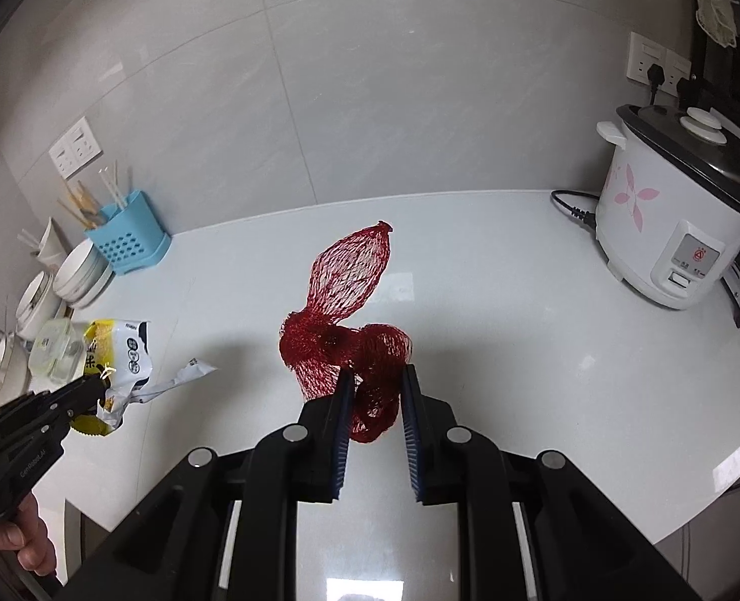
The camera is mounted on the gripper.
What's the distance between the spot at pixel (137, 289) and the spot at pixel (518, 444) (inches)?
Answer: 25.0 in
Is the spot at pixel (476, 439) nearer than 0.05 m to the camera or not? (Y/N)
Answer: N
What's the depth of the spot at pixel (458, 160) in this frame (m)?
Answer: 0.430 m
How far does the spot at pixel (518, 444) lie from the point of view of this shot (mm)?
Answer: 240 mm
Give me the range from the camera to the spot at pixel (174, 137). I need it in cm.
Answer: 37.6 cm
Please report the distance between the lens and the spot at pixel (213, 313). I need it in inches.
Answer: 15.5 in
